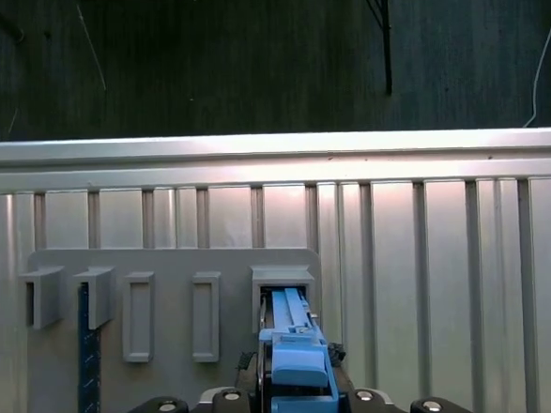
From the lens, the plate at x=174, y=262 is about 25.9 cm away.
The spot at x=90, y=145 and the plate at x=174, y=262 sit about 10.5 cm from each other.
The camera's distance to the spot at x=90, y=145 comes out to 26.6 cm.
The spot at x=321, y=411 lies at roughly 10.8 cm from the camera.
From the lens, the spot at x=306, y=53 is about 110.9 cm away.
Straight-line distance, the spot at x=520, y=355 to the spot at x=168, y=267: 26.6 cm.
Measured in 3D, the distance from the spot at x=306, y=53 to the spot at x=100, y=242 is 99.6 cm.
